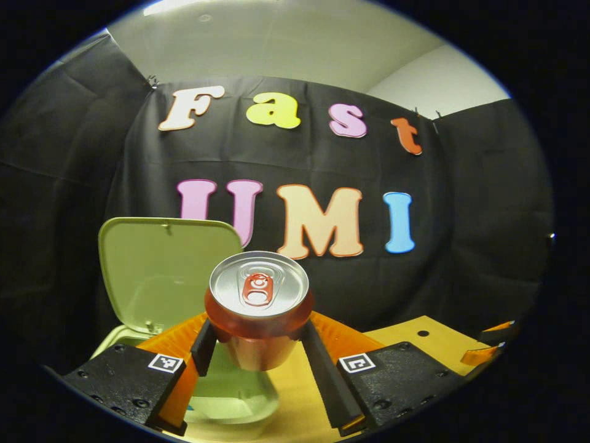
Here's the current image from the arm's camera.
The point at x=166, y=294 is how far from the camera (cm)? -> Somewhere near 18.1 cm.
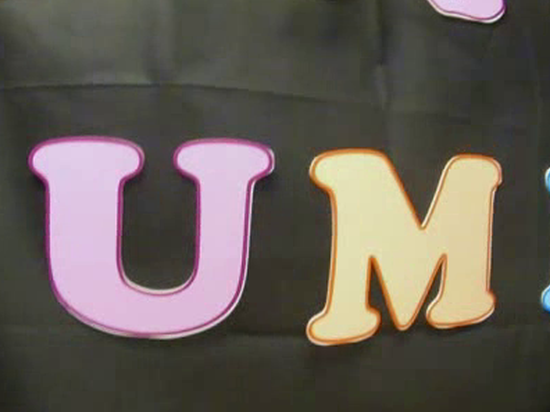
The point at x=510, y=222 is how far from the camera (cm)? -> Somewhere near 63.1 cm.
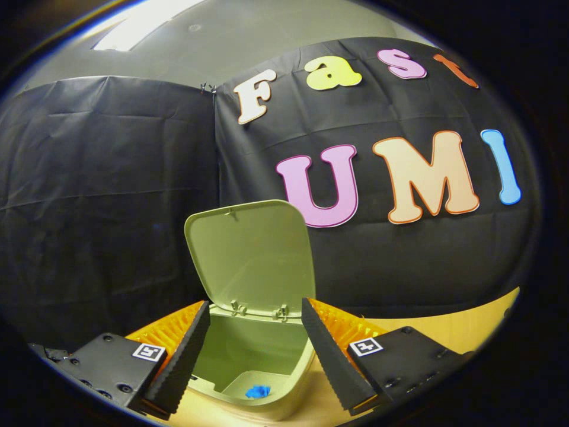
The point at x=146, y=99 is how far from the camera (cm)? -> Somewhere near 67.3 cm.
